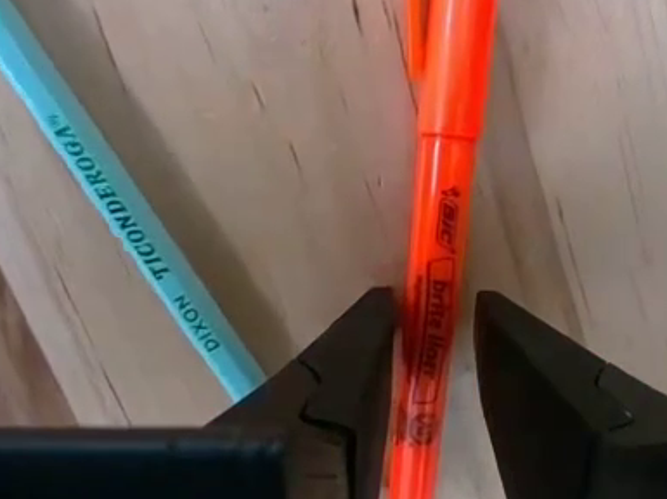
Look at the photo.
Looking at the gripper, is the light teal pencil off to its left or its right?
Left, that's it.
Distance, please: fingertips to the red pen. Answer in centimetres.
I'd put it at 3.0 cm.
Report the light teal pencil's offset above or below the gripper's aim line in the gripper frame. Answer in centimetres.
Go 3.6 cm up.
